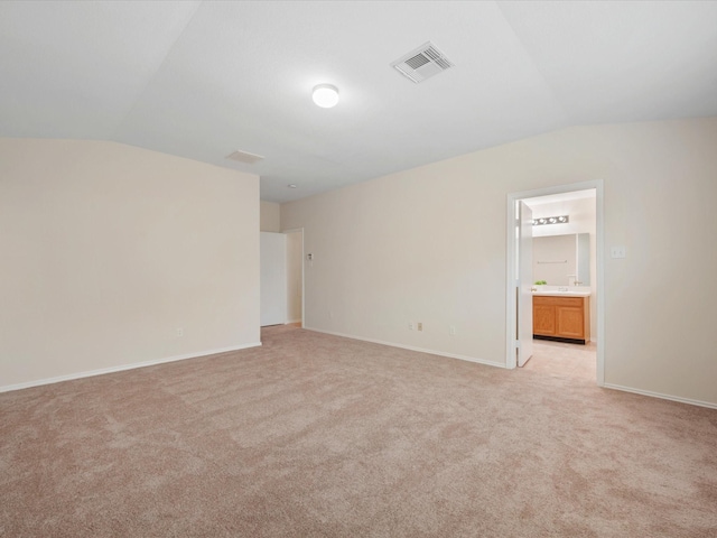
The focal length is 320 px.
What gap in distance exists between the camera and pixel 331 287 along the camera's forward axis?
238 inches

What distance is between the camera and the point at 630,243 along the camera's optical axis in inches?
121

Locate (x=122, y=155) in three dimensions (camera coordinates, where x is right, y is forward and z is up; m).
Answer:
(-2.82, 3.84, 1.36)

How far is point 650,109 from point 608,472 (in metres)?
2.90

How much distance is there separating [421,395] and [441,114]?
265cm

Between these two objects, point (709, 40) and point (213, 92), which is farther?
point (213, 92)

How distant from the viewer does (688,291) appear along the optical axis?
9.23 feet

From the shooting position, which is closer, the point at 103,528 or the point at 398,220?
the point at 103,528

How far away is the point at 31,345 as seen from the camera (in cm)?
332

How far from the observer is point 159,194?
414 centimetres

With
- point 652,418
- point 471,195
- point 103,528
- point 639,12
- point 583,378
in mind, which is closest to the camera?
point 103,528

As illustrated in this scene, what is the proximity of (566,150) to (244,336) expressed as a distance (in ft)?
15.8

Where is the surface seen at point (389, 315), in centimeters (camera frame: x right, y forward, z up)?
(49, 508, -74)

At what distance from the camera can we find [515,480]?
1.79 metres

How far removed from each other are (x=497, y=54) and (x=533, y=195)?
1.90 meters

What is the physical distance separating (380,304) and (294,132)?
2887mm

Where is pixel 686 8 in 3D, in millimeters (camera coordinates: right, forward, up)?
(1715, 1679, 1363)

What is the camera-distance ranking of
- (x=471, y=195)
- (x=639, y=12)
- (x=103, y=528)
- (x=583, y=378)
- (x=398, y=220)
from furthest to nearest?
(x=398, y=220) → (x=471, y=195) → (x=583, y=378) → (x=639, y=12) → (x=103, y=528)

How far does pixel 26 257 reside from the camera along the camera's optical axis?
10.8 ft

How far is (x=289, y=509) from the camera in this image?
1.57 m

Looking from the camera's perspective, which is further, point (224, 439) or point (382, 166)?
point (382, 166)

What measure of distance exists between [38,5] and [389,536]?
3202 millimetres

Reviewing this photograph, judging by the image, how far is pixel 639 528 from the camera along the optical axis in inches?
57.2
